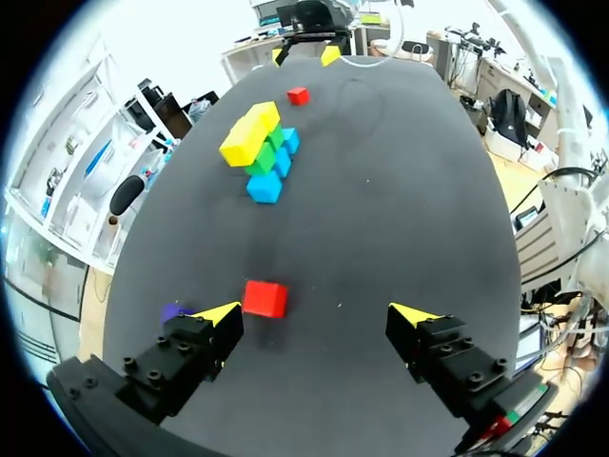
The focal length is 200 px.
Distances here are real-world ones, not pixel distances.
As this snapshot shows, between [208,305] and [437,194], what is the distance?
12.26 inches

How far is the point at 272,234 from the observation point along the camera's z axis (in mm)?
230

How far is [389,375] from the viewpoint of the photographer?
0.142m

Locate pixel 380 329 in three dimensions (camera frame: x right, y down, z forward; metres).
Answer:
(0.062, 0.091, 0.165)

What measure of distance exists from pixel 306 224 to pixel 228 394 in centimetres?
22.0

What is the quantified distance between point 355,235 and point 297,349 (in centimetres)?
13.2

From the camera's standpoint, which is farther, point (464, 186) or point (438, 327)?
point (464, 186)

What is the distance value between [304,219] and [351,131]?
0.570ft

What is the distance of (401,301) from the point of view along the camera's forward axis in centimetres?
17.3

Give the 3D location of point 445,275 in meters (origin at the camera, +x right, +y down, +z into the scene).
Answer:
(0.138, 0.045, 0.174)

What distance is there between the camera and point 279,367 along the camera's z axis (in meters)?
0.162

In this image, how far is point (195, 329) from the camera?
0.061 meters

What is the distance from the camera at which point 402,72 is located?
395 mm

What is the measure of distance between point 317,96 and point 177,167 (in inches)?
13.51

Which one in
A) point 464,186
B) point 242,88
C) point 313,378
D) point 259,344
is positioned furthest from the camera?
point 242,88

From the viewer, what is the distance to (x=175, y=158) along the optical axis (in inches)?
14.51

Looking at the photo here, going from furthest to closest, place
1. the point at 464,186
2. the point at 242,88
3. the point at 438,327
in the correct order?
the point at 242,88
the point at 464,186
the point at 438,327

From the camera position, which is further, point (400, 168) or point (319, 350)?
point (400, 168)

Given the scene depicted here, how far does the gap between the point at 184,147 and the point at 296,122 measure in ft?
0.954

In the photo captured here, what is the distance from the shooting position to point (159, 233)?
0.270 m

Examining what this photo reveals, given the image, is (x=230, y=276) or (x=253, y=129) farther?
(x=230, y=276)

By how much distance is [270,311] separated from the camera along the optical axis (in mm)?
163

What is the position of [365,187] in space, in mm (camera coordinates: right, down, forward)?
(64, -56, 238)
